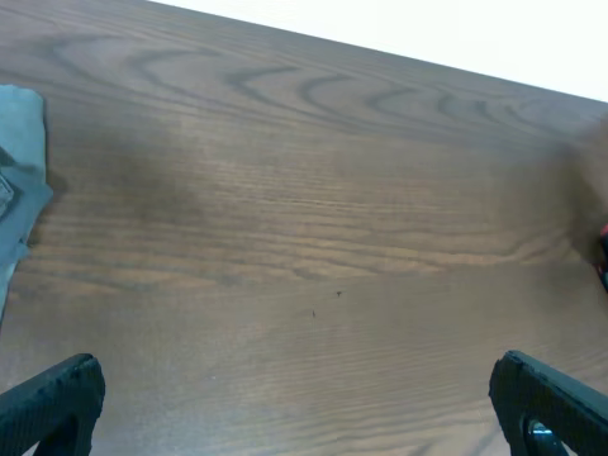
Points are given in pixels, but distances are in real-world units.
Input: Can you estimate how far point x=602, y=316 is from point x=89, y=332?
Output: about 68.7cm
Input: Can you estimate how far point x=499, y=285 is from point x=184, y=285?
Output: about 40.8cm
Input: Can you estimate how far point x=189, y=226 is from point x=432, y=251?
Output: about 30.1cm
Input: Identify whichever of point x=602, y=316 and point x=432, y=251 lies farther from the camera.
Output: point x=602, y=316
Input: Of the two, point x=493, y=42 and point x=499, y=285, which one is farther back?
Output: point x=493, y=42
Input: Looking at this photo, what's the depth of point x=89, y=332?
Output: about 33.0cm
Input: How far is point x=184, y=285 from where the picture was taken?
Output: about 37.6cm
